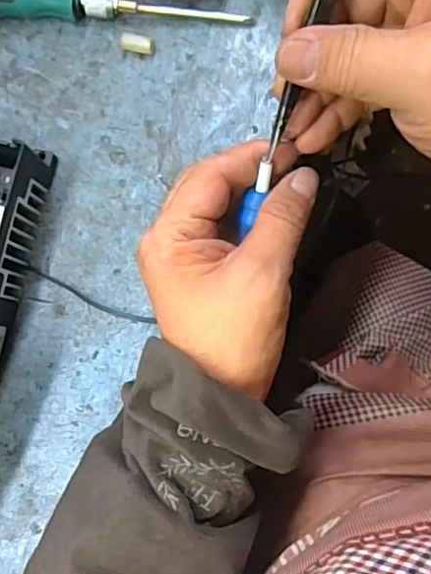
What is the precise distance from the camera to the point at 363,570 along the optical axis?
0.672 ft

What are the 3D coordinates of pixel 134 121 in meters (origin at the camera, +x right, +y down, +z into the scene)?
(-0.053, -0.104, 0.374)

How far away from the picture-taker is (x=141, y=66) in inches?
14.91

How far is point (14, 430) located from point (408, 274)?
0.454 meters

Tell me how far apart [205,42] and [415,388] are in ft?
1.099

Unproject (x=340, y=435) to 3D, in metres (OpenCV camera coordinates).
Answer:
(0.087, 0.104, 0.390)

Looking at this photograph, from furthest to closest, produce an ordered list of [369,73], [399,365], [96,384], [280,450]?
[399,365] → [96,384] → [280,450] → [369,73]

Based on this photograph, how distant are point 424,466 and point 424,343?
23.8 centimetres

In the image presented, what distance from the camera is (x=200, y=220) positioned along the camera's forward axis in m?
0.270

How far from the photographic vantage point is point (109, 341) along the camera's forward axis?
0.352m

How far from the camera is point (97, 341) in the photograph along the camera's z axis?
13.90 inches

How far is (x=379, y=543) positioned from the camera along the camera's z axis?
22.0cm

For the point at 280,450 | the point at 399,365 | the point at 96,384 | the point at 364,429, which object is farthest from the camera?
the point at 399,365

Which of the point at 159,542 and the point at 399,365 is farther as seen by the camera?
the point at 399,365

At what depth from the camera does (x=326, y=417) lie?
41.5 cm

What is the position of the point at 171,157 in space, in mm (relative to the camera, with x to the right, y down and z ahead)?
(-28, -80, 367)

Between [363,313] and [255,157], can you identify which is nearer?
[255,157]

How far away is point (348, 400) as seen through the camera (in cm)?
43.4

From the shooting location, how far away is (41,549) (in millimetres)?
290

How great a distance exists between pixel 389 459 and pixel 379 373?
18.3 cm

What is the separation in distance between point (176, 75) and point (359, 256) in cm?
32.8

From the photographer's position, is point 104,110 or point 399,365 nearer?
point 104,110

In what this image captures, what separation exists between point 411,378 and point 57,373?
1.084 feet
